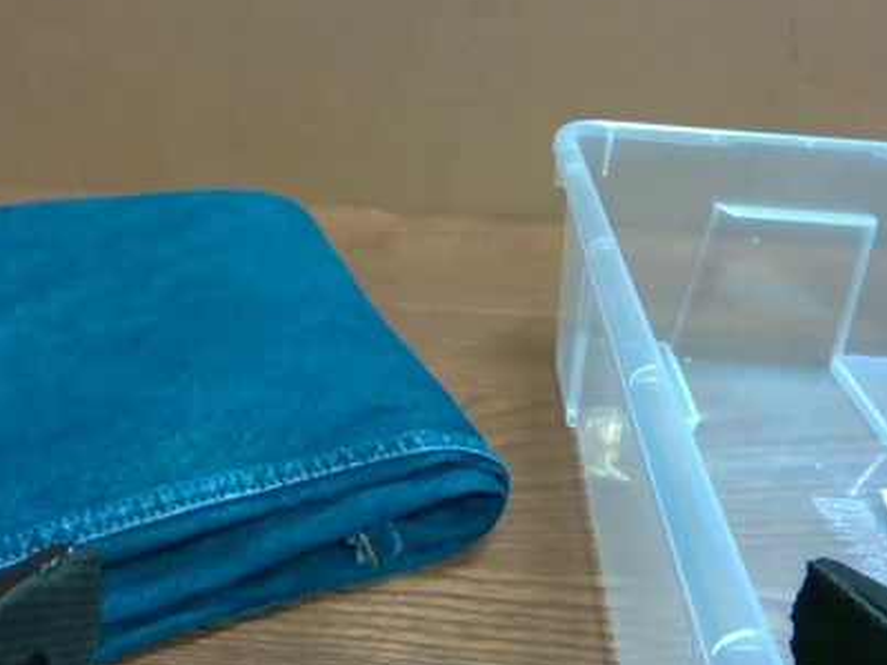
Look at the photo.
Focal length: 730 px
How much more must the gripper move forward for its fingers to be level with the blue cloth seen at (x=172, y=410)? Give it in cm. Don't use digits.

seventeen centimetres

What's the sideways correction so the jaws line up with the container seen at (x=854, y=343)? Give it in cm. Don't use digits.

right twenty-five centimetres

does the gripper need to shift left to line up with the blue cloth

yes

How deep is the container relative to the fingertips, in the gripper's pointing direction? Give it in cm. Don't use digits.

thirty-two centimetres

